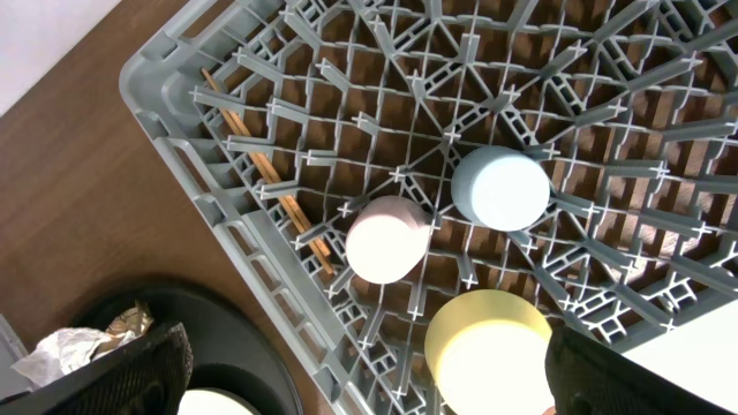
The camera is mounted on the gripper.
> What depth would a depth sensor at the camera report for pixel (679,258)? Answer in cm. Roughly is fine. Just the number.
34
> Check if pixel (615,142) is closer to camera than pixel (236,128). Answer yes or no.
yes
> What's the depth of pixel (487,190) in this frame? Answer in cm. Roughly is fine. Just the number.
28
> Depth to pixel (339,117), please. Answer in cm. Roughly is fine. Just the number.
39
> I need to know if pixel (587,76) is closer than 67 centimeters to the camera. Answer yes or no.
yes
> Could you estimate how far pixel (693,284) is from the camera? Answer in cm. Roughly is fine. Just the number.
35
